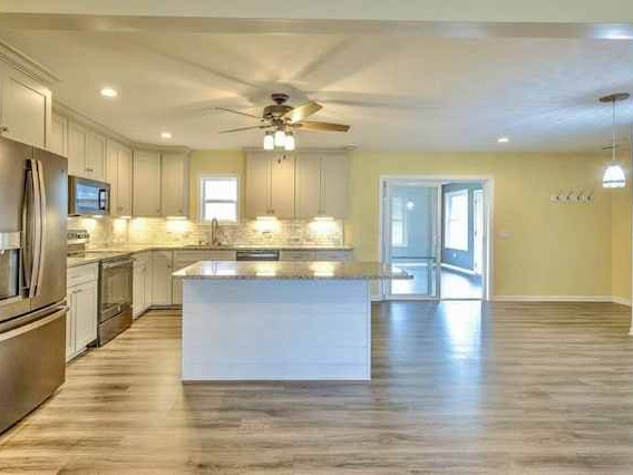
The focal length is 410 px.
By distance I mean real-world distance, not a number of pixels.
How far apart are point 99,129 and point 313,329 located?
361cm

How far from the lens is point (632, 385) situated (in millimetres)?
3213

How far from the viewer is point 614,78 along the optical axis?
10.8 feet

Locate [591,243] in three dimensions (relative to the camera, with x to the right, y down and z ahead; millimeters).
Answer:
(4461, 100, 6675)

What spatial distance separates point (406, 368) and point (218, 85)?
2.89 metres

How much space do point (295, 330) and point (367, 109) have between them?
2334 millimetres

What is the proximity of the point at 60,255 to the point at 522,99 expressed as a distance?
4.13 metres

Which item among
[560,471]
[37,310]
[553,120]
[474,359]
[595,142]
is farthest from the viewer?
[595,142]

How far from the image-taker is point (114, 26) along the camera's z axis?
1994 mm

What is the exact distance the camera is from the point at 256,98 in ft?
12.2

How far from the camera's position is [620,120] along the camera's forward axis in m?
4.60

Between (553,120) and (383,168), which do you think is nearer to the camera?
(553,120)

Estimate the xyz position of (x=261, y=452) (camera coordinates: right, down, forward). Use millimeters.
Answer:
(-303, 1175, 2213)

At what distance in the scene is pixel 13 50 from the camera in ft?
8.61

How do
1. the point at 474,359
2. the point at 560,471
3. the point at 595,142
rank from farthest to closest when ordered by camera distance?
1. the point at 595,142
2. the point at 474,359
3. the point at 560,471

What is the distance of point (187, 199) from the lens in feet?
20.5

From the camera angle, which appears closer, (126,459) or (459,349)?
(126,459)

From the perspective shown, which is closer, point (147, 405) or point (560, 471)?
point (560, 471)

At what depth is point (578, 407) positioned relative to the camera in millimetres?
2807

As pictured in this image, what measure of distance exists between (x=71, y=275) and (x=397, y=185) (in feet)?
15.9

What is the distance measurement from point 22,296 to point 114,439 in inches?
40.7

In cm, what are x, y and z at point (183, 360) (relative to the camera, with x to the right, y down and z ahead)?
(-105, 97, 318)

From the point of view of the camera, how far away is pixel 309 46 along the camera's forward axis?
268cm
